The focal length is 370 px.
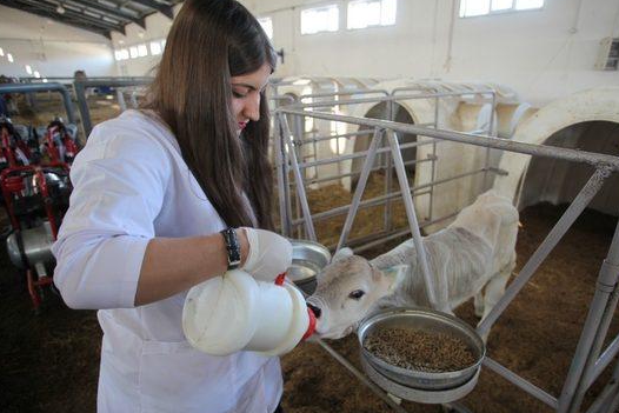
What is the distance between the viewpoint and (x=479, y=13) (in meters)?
6.85

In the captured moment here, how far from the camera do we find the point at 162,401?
1117 millimetres

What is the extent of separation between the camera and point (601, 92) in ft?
11.3

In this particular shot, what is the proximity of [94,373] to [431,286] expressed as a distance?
263cm

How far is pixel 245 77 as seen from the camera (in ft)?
3.39

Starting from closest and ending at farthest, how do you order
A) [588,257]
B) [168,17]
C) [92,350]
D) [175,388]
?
[175,388], [92,350], [588,257], [168,17]

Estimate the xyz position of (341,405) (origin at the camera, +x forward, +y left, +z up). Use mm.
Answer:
(2434, -226, -1363)

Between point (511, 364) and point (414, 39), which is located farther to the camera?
point (414, 39)

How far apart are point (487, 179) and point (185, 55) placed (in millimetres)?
5177

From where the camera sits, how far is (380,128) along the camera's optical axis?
6.49 feet

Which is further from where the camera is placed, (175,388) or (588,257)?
(588,257)

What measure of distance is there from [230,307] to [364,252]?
3.93 meters

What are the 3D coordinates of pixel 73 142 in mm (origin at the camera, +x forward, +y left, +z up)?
(4918, 3009, 805)

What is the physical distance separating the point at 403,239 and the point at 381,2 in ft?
21.9

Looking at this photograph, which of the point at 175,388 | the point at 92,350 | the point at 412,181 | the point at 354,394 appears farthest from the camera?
the point at 412,181

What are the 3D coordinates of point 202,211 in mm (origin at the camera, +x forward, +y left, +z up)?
(1007, 285, -14)

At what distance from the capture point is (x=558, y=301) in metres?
3.47

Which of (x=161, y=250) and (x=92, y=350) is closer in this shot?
(x=161, y=250)

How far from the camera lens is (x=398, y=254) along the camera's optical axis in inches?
95.8

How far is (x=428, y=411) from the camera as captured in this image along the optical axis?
235 cm

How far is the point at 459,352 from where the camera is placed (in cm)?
147

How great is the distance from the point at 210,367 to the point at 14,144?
478 centimetres

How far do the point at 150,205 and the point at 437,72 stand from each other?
8262mm
